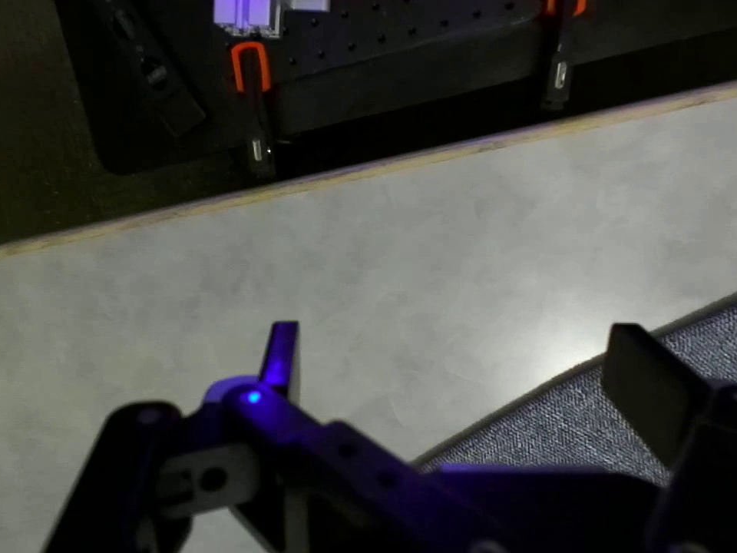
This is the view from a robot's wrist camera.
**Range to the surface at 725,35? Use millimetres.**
approx. 458 mm

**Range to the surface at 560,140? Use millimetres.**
approx. 451 mm

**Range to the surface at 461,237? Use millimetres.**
approx. 471 mm

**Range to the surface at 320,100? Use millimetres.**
approx. 489 mm

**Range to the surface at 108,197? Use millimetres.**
approx. 1347 mm

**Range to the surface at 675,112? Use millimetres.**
approx. 440 mm

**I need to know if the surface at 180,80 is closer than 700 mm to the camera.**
yes

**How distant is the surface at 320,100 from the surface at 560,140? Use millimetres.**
approx. 203 mm

